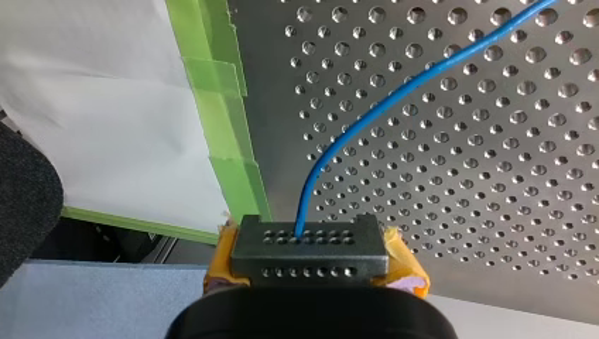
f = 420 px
farther of pixel [106, 202] and pixel [65, 16] = pixel [106, 202]
measured depth of pixel [214, 164] (mm) = 363
camera depth of pixel [153, 58] (mm) = 298
distance camera to pixel [329, 81] (mm) = 266
depth to pixel [149, 45] (mm) = 292
pixel [472, 230] depth estimate (mm) = 332
3D distance between pixel [149, 45] and pixel [153, 58] (mm) = 9
